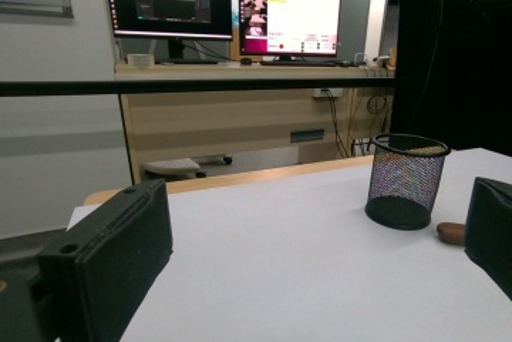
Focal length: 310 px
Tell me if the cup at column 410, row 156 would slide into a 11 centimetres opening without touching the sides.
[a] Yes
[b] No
a
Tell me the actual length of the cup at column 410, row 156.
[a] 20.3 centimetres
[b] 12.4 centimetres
b
